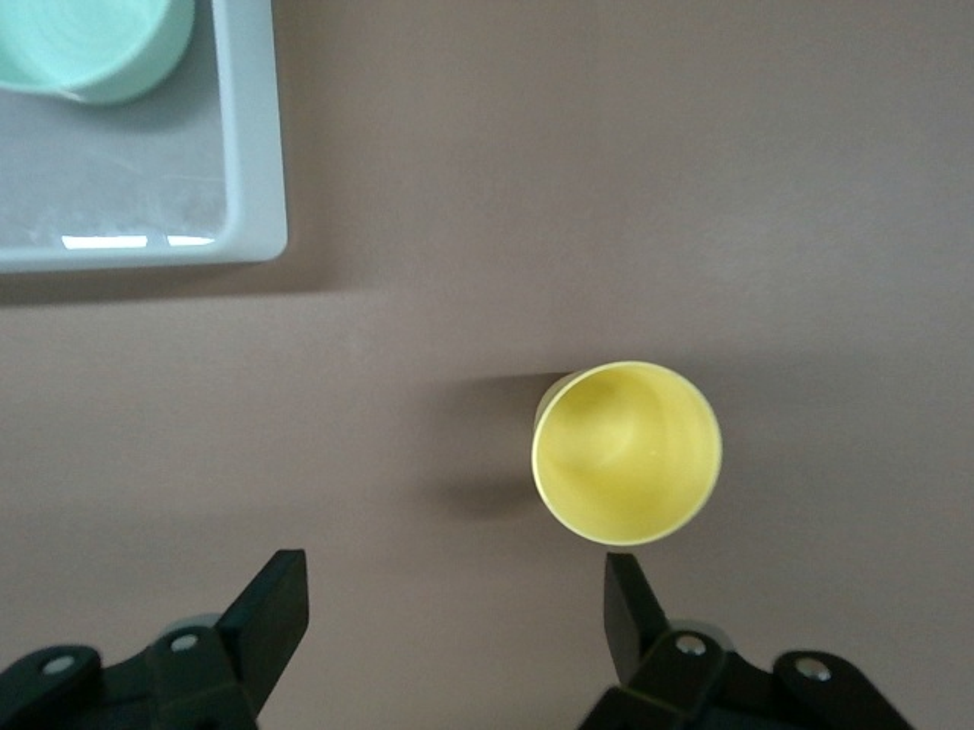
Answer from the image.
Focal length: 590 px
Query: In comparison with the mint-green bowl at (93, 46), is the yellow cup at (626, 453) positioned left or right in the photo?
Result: right
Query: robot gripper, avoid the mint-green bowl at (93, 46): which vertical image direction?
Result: down
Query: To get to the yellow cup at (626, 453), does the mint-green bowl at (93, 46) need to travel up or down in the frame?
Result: down
